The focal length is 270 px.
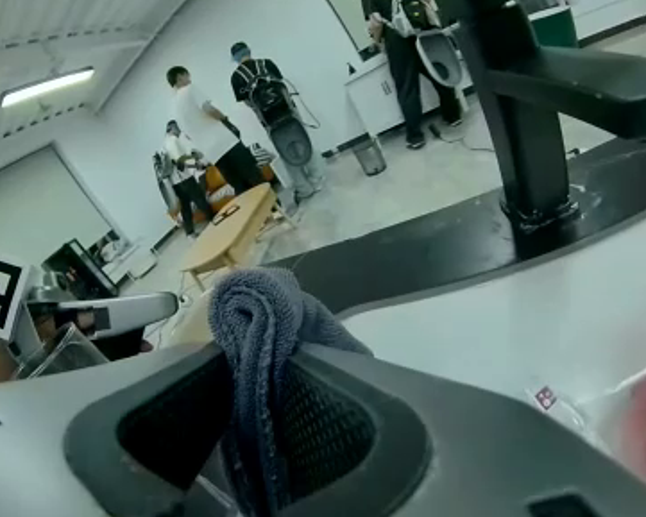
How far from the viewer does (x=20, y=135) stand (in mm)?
2029

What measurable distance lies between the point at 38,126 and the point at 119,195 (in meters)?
1.764

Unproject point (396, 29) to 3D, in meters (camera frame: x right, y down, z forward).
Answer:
(0.686, -1.725, 1.700)

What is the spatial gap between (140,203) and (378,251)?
4904mm

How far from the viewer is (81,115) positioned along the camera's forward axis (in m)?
2.857

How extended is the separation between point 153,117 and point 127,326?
4290mm

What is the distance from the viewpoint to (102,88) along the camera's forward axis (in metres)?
2.729

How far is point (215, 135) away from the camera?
208.7 cm

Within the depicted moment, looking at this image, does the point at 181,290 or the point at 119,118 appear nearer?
the point at 181,290

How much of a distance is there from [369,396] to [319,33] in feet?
10.955

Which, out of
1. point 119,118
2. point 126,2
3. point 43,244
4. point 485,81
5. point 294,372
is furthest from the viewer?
point 119,118

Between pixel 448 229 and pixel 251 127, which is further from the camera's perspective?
pixel 251 127

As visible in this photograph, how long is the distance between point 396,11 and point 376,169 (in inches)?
49.95

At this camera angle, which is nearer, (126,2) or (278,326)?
(278,326)

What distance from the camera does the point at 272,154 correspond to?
10.509 feet

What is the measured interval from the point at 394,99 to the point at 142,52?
340.8 centimetres

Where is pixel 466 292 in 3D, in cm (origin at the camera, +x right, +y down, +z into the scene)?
(11.0, 2.8, 21.1)

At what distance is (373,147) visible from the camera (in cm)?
212.7

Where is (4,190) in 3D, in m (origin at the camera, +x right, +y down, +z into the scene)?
(-4.269, -0.731, 1.993)

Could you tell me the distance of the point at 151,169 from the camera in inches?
146.35

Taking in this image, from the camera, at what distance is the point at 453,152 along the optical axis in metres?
1.891

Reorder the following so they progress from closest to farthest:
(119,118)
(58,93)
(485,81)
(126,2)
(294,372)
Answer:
(294,372) → (485,81) → (126,2) → (58,93) → (119,118)

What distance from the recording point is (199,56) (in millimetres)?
2531
